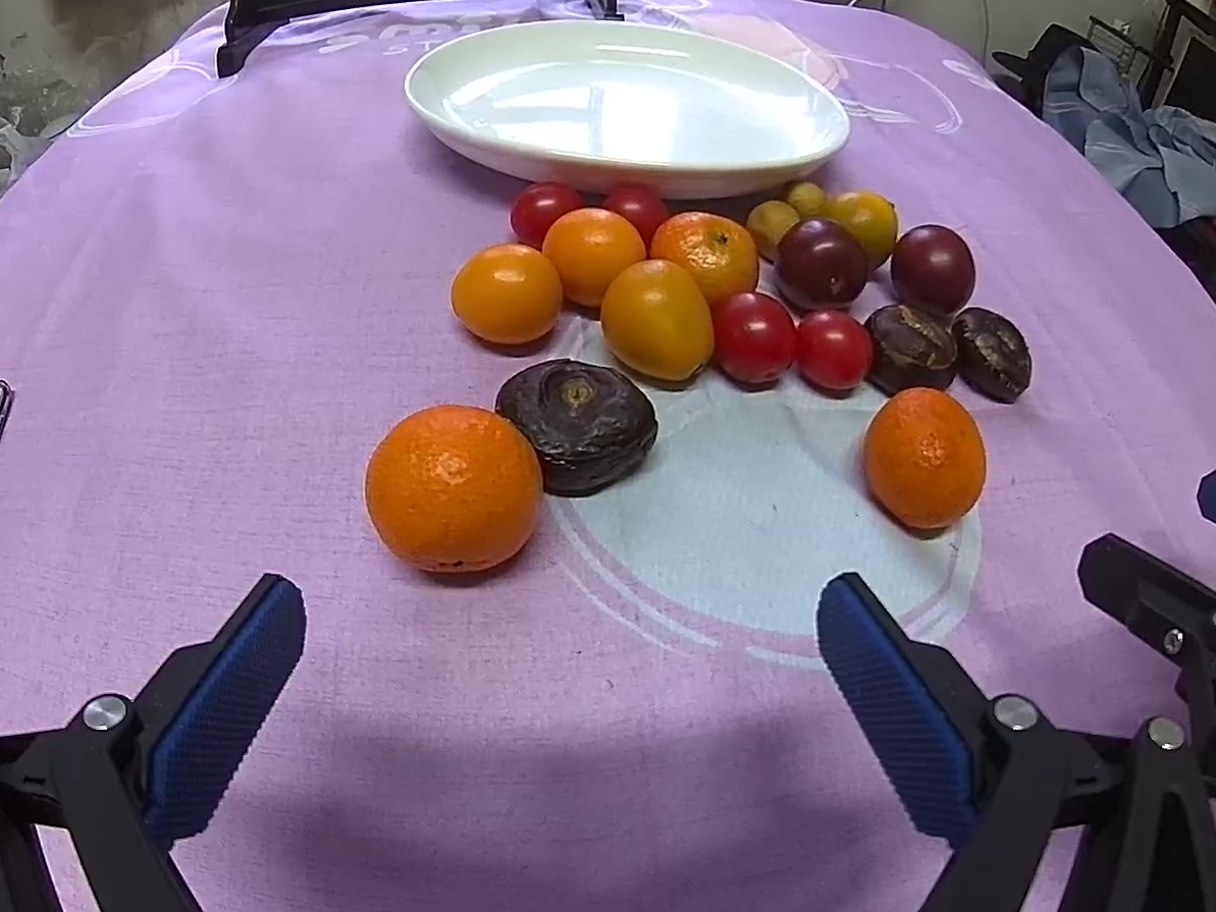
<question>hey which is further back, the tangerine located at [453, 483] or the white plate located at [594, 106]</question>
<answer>That would be the white plate.</answer>
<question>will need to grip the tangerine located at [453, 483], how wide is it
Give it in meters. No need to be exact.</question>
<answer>I'd say 0.04 meters.</answer>
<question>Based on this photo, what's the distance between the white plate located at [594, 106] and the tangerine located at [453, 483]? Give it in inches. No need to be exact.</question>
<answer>About 11 inches.</answer>
